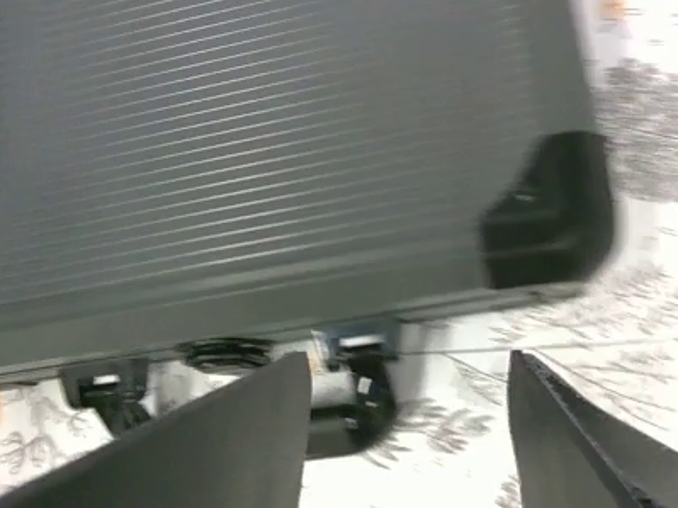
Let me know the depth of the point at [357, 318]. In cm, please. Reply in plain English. Roughly 23.5 centimetres from the viewpoint.
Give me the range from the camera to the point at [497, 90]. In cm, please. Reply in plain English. 23.5 centimetres or so.
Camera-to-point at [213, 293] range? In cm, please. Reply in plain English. It's 24.8 centimetres away.
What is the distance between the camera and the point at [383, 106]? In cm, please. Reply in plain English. Around 24.5 centimetres.
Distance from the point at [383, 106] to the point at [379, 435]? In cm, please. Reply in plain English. The distance is about 14.7 centimetres.
